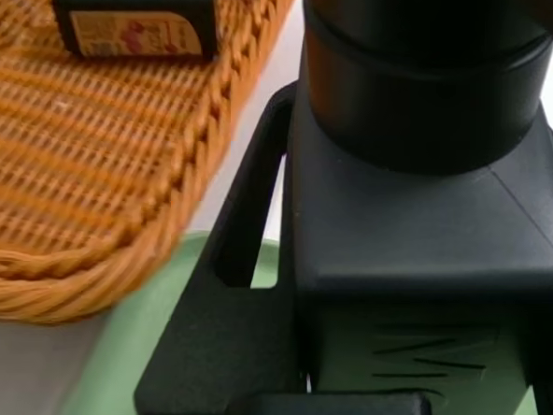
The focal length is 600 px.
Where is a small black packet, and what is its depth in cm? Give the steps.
Location: (135, 6)
Edges: (53, 6), (215, 6)
Span in the image = 215 - 53 = 162 px
Physical span ≈ 7.9 cm
Depth = focal length * physical span / span in the image = 600 * 7.9 / 162 = 29.3 cm
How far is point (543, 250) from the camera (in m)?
0.075
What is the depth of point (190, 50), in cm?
32.7
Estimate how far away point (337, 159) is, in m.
0.084
